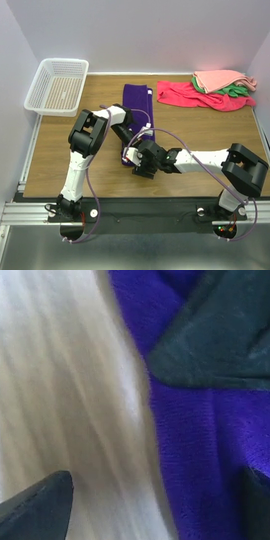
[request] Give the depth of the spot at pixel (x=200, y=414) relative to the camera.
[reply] 13.8 cm
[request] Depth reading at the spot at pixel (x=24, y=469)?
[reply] 15.1 cm
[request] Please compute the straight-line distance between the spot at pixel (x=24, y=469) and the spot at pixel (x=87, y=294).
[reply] 6.9 cm
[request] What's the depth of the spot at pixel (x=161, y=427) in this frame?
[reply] 14.2 cm
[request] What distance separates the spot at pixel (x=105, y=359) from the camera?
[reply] 14.5 cm
